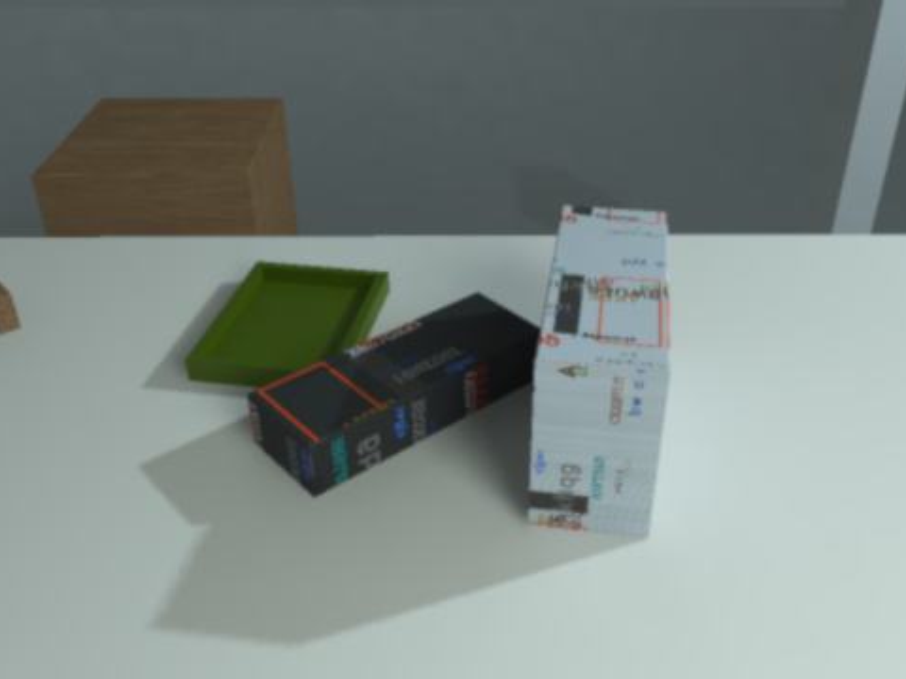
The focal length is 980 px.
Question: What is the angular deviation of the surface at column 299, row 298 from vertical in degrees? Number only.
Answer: 90

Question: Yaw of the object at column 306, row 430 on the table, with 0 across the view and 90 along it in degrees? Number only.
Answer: 40

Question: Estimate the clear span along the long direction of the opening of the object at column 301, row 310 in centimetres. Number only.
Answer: 11.1

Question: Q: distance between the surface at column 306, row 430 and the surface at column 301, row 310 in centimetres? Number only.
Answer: 16.8

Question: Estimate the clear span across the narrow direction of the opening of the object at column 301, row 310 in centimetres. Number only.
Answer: 8.1

